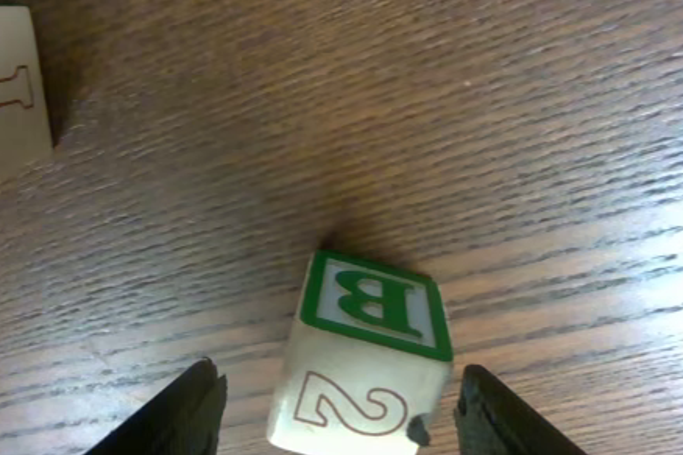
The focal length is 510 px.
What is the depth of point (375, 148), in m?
0.107
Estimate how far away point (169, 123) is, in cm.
10.8
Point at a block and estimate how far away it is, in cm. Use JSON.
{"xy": [367, 368], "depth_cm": 8.9}
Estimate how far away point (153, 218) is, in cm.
11.7
